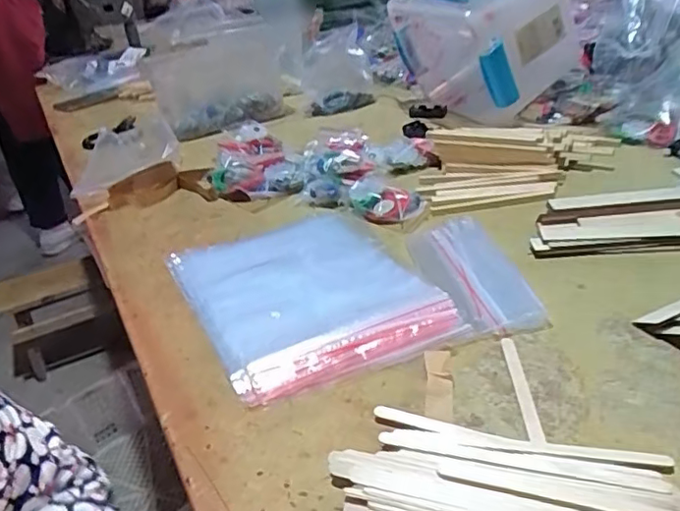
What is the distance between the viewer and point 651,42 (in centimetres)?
79.1

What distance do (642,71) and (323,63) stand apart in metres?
0.53

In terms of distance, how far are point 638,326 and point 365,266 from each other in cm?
24.0

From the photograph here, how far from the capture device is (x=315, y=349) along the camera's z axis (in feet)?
1.45

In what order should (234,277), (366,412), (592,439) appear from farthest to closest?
1. (234,277)
2. (366,412)
3. (592,439)

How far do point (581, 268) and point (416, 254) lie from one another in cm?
15.2

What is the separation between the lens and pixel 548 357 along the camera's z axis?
428 mm

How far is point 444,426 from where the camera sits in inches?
14.60

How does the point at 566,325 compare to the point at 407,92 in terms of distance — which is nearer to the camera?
the point at 566,325

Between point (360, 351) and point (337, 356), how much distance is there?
0.058ft

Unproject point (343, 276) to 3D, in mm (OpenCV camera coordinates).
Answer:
(3, 20, 559)

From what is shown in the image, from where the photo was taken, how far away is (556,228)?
58.5 centimetres

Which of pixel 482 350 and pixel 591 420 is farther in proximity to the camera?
pixel 482 350

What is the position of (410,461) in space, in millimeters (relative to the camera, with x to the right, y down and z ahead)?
(41, 120, 341)

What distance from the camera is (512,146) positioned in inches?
28.19

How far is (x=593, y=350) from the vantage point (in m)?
0.43

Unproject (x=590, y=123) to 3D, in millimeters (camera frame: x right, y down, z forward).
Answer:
(366, -194, 855)

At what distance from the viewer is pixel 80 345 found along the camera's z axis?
66.30 inches

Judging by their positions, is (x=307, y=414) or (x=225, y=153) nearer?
(x=307, y=414)

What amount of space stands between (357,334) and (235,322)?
114 mm

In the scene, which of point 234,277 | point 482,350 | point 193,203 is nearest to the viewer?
point 482,350

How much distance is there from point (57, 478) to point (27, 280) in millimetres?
1467

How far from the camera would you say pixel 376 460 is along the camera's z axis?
342 mm
